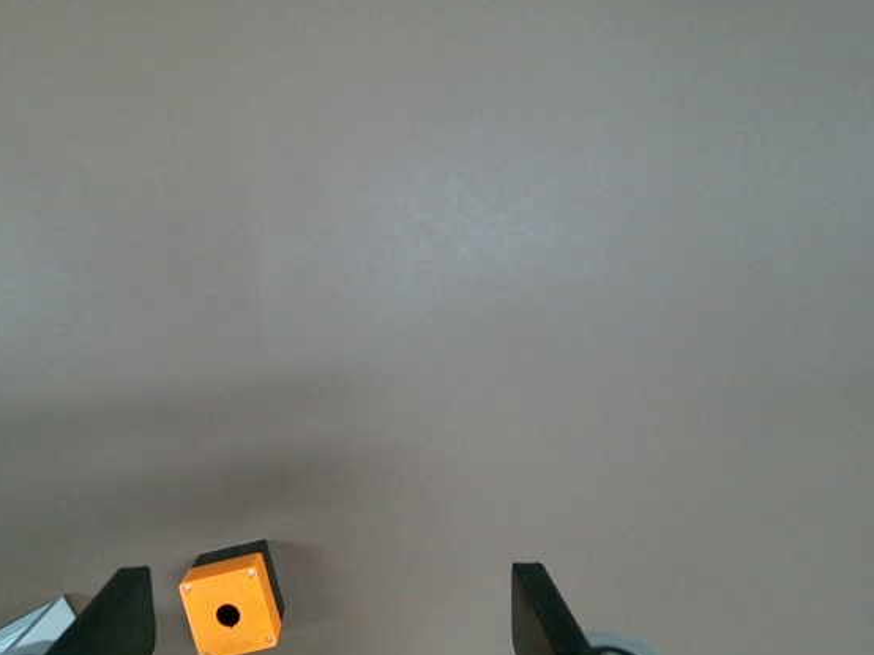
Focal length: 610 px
- Looking at this wrist-camera photo, should the end effector go up or down to be pointed right at the orange box at (231, 594)? Use a full sentence.
- Going by the hand-eye camera, the hand must shift toward the orange box at (231, 594) down.
- How far forward, along the gripper's axis, is the orange box at (231, 594) from the tips of the jaws in centimeters? Use a full sentence.
- The orange box at (231, 594) lies ahead of the gripper tips, along the gripper axis, by 36.3 centimeters.
- You're trying to reach the orange box at (231, 594). Move left or right? Use a full sentence.
- Horizontally, the orange box at (231, 594) is offset from the gripper to the left.
